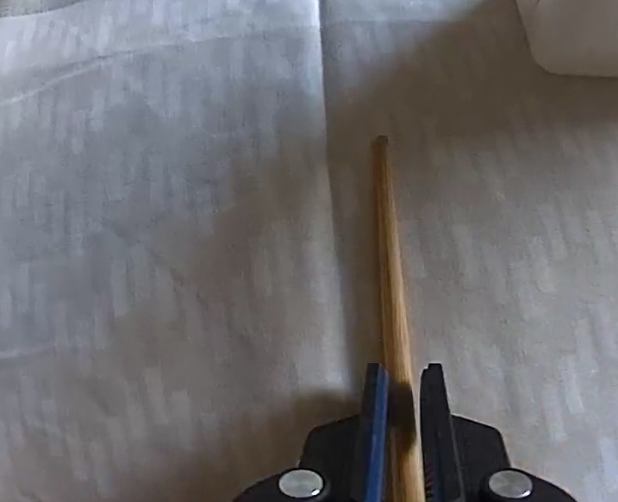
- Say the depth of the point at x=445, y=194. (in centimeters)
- 14.4 centimeters.
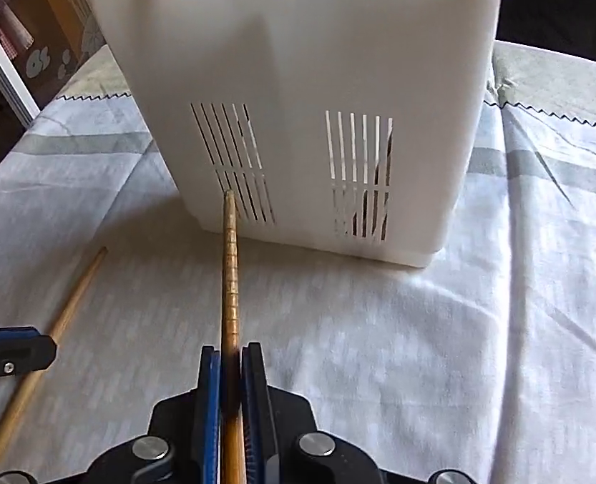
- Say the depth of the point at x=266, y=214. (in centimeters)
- 20.9 centimeters.
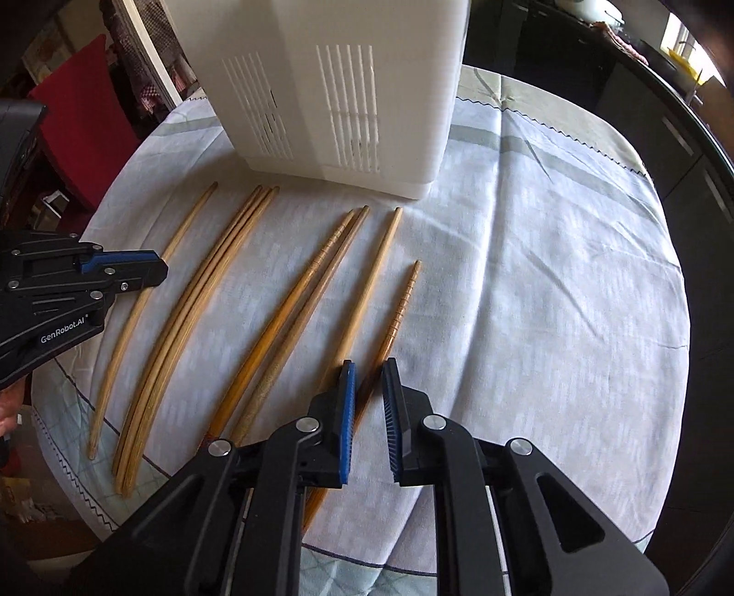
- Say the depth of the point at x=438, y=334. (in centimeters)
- 13.1 centimeters.
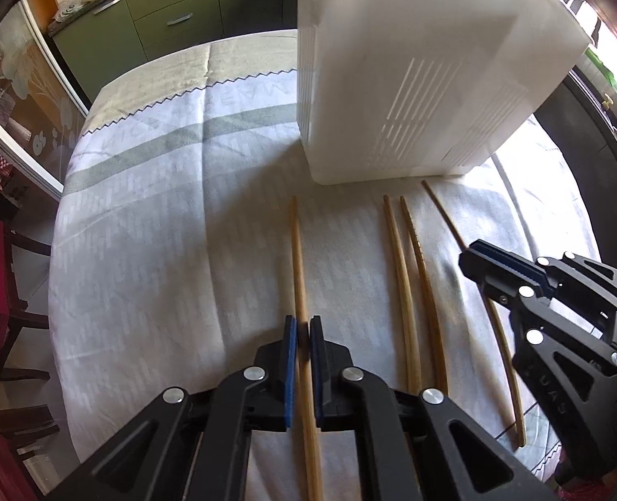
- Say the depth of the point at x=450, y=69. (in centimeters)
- 7.1 centimeters.
